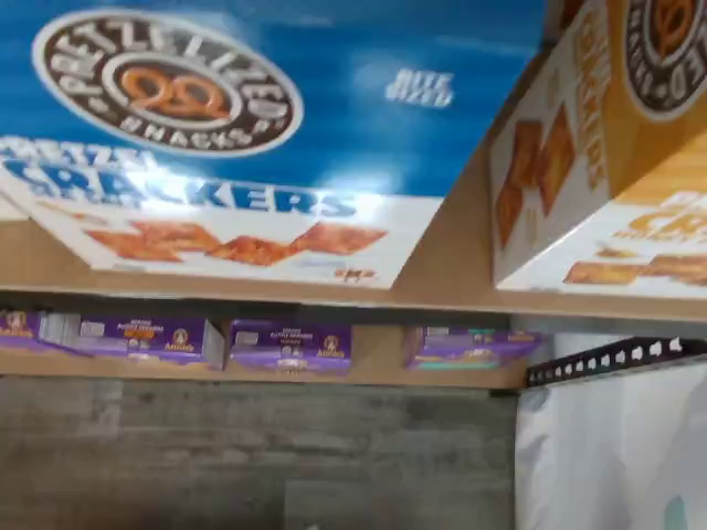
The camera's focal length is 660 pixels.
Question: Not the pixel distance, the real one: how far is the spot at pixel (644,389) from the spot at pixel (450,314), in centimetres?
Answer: roughly 49.5 centimetres

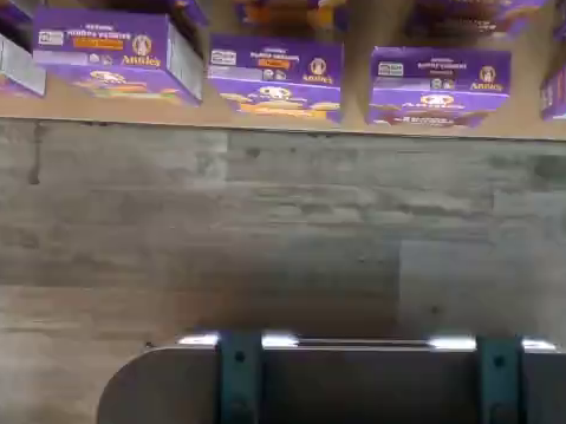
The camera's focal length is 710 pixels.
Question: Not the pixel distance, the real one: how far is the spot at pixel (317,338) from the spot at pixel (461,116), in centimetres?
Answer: roughly 36.7 centimetres

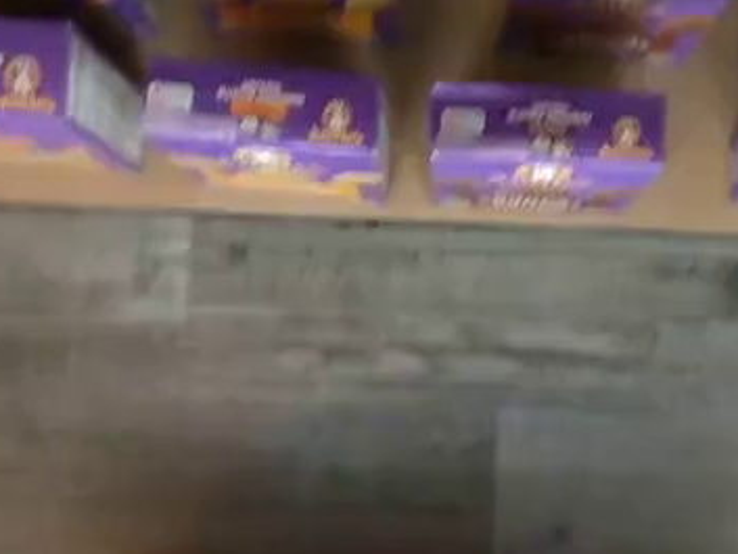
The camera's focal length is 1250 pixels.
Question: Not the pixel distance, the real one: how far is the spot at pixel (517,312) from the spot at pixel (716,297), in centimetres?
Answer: roughly 16.0 centimetres

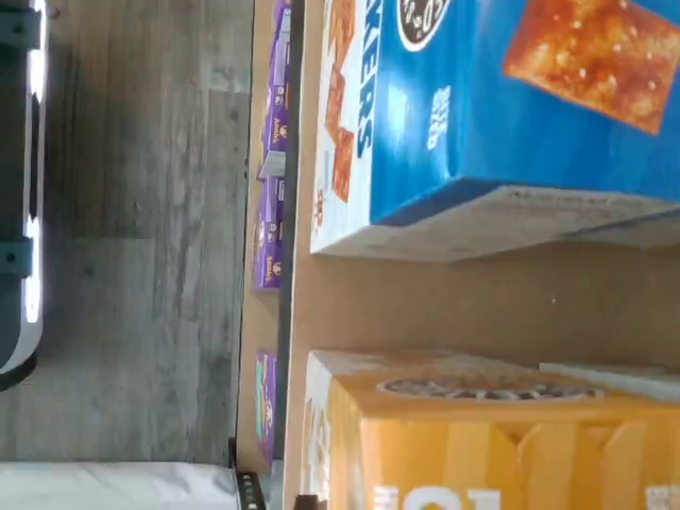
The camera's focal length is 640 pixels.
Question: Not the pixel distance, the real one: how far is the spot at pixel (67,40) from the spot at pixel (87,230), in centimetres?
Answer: roughly 29.7 centimetres

